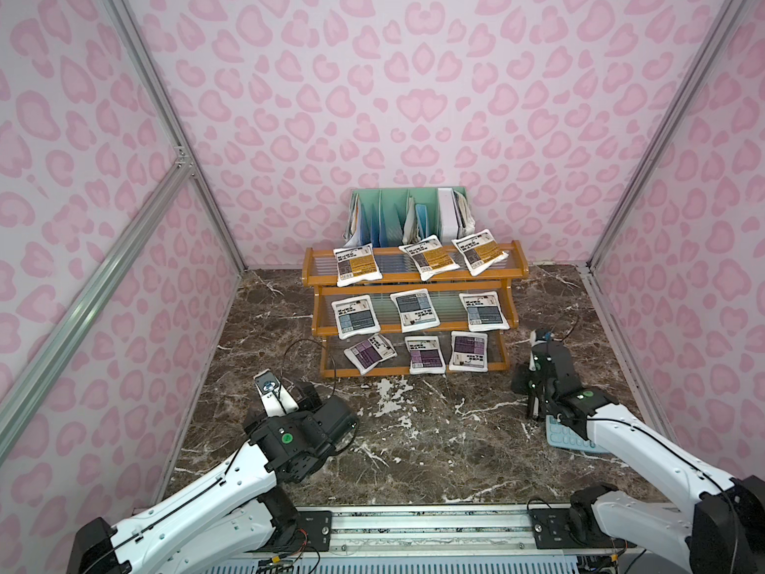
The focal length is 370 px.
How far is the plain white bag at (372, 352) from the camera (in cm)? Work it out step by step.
Edge pixels: (353, 362), (390, 341)
True size ≈ 11.4 cm
Size in the image = √((390 − 353)² + (362 − 341)²) = 43 px
Distance from the camera = focal length × true size / size in the image = 370 × 11.4 / 43 = 98.1 cm
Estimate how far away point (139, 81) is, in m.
0.800
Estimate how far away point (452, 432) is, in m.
0.883
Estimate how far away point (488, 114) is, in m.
0.916
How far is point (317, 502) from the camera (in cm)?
79.2
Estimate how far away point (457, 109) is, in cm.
90.7
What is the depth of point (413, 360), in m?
0.955
